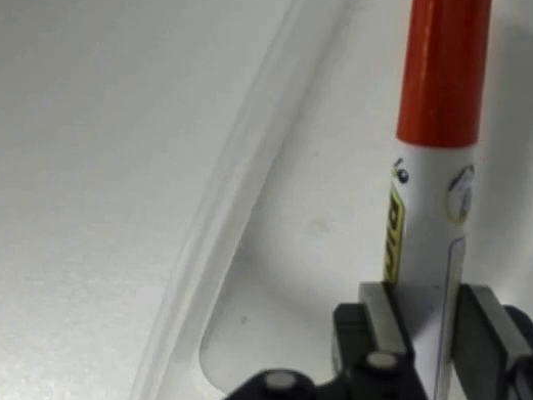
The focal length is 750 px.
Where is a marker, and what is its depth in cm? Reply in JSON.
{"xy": [434, 171], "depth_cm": 15.0}
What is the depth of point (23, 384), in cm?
24.3
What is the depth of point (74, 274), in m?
0.227
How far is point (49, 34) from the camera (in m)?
0.201
